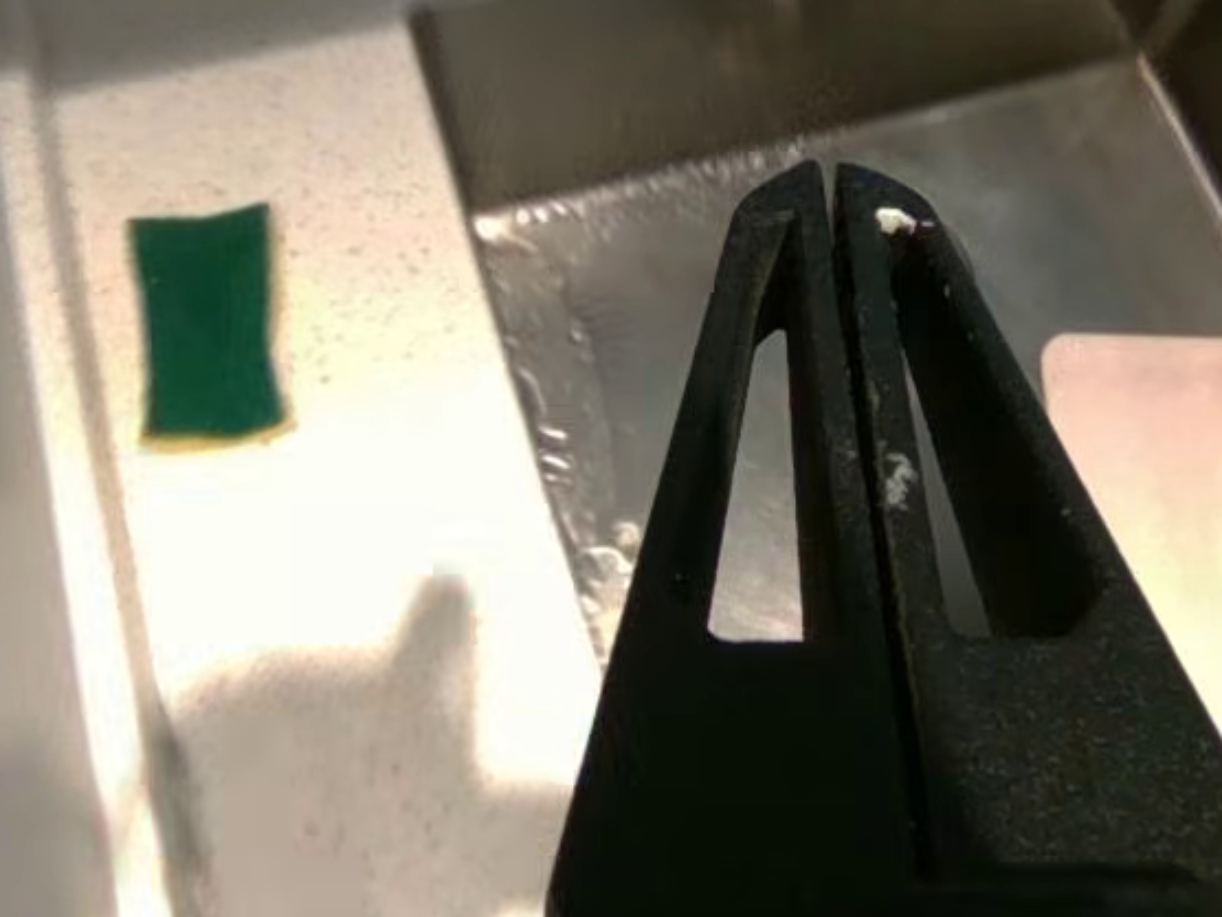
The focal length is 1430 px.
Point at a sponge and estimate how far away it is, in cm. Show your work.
Pixel: (201, 253)
Edge pixels: (146, 330), (269, 320)
Apparent size = sqrt((269 - 146)^2 + (330 - 320)^2) = 123 px
Actual size ≈ 4.6 cm
Depth = focal length * actual size / apparent size = 1430 * 4.6 / 123 = 53.5 cm
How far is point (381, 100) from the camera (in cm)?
63.3
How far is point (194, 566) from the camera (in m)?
0.533
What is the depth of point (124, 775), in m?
0.466
